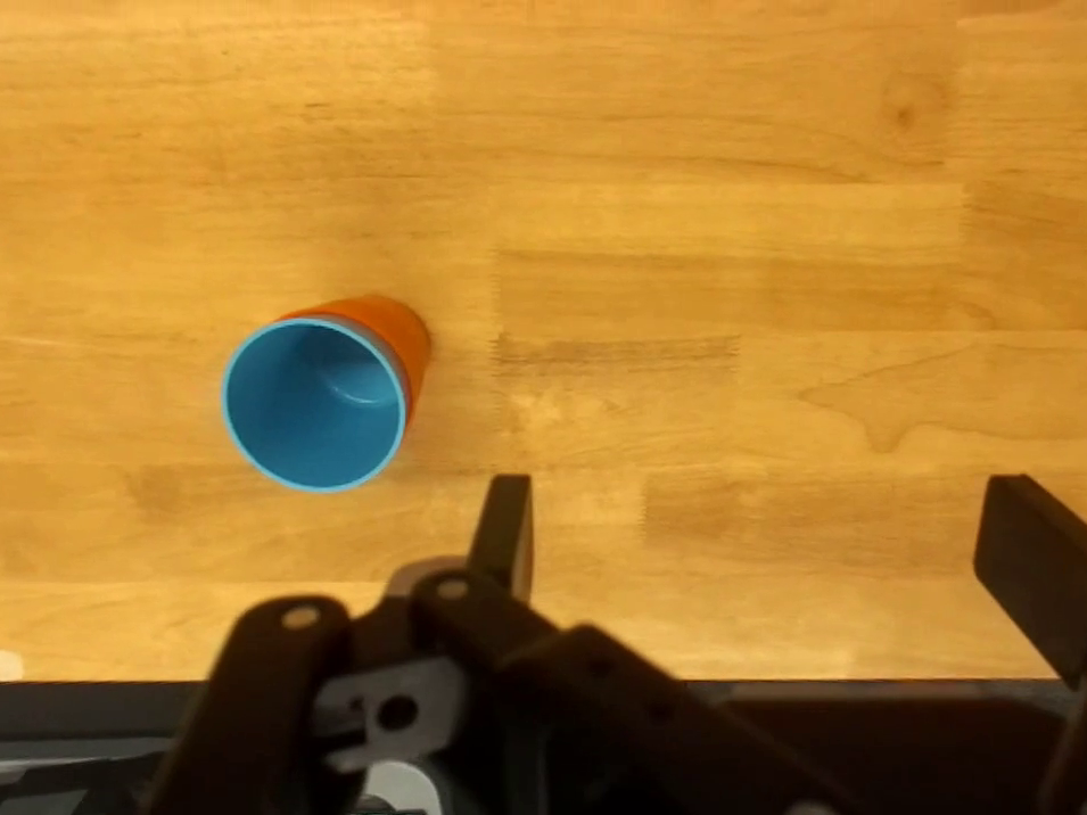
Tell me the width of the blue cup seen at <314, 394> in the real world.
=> 92 millimetres
